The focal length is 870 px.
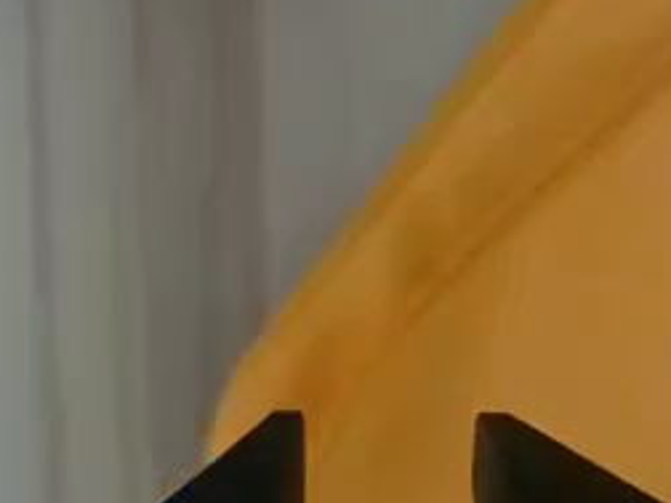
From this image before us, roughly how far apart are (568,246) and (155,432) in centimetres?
9.3

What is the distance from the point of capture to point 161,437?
181 millimetres

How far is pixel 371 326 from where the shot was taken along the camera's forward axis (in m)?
0.162

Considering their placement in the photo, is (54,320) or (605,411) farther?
(54,320)

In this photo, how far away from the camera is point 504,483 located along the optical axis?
89 millimetres

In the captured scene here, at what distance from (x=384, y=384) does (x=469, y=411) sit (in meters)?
0.017

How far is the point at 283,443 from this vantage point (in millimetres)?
93

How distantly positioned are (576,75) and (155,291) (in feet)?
0.303

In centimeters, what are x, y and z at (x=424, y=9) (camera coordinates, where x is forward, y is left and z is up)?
(16.5, -1.7, 4.5)

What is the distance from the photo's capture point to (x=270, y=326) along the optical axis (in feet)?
0.552

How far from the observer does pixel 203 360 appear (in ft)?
0.585

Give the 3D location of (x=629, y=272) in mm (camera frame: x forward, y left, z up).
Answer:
(155, -53, -4)

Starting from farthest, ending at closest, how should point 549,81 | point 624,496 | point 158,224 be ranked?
point 158,224
point 549,81
point 624,496

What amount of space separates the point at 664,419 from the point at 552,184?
0.158ft

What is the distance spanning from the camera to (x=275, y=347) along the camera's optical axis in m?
0.166

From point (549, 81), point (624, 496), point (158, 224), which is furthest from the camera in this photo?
point (158, 224)

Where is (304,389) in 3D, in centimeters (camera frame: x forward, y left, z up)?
(16.6, 0.6, -2.7)

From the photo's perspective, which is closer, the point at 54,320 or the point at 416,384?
the point at 416,384

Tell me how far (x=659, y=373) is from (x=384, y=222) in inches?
2.25

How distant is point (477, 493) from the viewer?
10.1 centimetres

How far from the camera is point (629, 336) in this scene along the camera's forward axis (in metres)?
0.155

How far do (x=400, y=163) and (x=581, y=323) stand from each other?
4.4 cm

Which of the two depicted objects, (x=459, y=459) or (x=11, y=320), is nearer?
(x=459, y=459)
